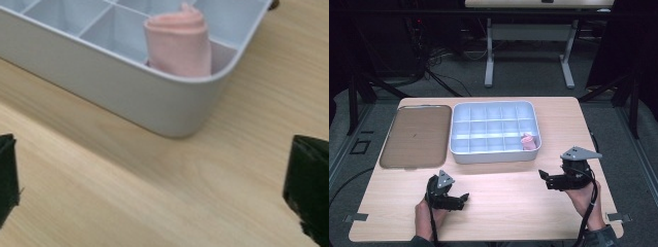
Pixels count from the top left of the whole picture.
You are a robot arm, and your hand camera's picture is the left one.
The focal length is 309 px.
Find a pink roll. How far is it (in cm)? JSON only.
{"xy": [179, 44], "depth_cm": 22.8}
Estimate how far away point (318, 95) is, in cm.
29.6
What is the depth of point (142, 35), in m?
0.286
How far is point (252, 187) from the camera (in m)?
0.240
